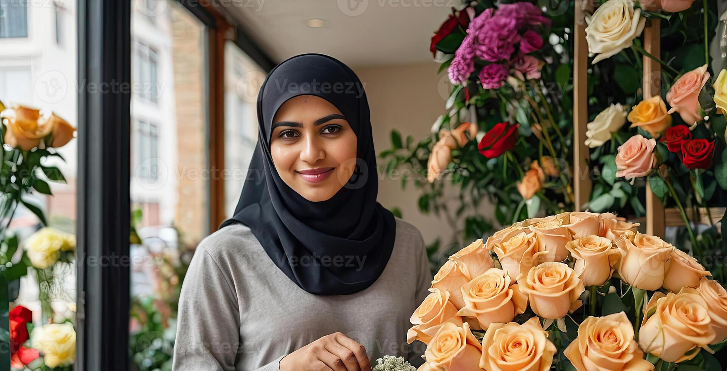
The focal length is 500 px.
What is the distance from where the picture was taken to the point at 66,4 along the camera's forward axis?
3.80 feet

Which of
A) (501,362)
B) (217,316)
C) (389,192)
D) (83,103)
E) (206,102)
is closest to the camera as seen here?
(501,362)

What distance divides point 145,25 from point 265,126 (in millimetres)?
1250

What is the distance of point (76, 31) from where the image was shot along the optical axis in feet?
3.78

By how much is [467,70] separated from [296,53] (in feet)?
5.47

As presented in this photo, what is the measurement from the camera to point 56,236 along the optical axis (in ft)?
3.09

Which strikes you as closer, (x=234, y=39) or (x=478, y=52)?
(x=478, y=52)

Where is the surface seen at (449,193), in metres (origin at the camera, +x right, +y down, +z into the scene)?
(0.52, 0.05, 3.05)

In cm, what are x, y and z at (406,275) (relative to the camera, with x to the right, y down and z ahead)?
(9, 19, 106)

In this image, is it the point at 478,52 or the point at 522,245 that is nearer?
the point at 522,245

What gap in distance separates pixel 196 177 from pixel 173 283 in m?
0.59

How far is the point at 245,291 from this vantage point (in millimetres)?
918

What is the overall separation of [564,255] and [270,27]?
2.21 m

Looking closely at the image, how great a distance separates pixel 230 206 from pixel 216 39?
0.91 meters

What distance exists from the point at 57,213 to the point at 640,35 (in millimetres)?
1387

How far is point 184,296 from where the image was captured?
0.89 m

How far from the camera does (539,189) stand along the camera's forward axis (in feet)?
4.48

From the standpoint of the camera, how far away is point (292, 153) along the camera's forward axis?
0.92 m

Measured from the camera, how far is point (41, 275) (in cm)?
94

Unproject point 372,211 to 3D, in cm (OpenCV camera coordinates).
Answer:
(2, 5, 104)

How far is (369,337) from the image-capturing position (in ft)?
3.13

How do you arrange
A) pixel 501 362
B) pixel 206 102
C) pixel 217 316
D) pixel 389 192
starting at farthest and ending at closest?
pixel 389 192 → pixel 206 102 → pixel 217 316 → pixel 501 362
